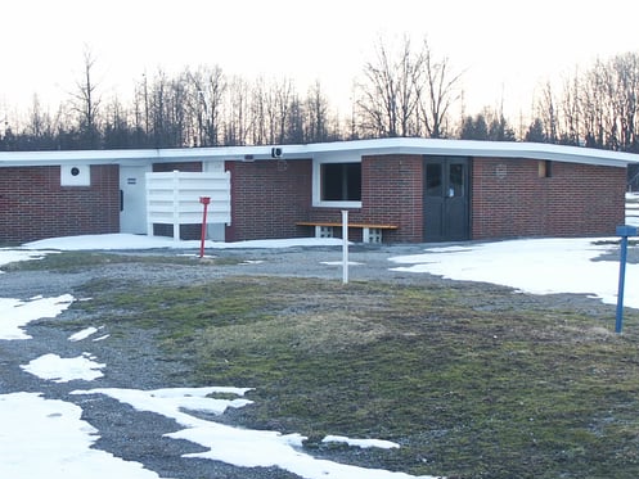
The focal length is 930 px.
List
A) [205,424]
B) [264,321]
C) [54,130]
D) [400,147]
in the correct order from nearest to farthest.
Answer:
[205,424] → [264,321] → [400,147] → [54,130]

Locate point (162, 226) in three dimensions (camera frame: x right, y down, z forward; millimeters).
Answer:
(-4323, -354, 25391)

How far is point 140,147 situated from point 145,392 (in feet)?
146

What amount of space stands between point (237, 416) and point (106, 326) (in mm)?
4386

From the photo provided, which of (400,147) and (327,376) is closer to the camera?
(327,376)

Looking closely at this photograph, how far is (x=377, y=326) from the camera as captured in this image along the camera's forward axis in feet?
30.1

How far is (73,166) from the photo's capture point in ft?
83.3

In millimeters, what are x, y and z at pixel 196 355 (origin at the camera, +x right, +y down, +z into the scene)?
(-1206, 1131, 9029)

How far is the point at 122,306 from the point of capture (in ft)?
39.5

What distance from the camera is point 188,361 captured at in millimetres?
8814

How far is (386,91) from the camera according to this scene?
64.8m

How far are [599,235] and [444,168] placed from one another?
5583 millimetres

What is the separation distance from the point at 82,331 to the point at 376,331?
3.70m

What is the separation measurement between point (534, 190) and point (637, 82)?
191ft

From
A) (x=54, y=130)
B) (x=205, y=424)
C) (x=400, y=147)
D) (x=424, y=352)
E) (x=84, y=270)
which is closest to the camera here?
(x=205, y=424)

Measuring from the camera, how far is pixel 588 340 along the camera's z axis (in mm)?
8330

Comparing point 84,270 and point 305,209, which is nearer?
point 84,270

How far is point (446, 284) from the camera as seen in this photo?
14.0 meters

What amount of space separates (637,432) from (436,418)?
1.30 m

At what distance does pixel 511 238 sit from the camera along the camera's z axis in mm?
24884

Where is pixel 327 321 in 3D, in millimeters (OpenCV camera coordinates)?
(76, 842, 9560)

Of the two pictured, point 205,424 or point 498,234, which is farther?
point 498,234

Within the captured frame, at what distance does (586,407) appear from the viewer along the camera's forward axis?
6.31 metres
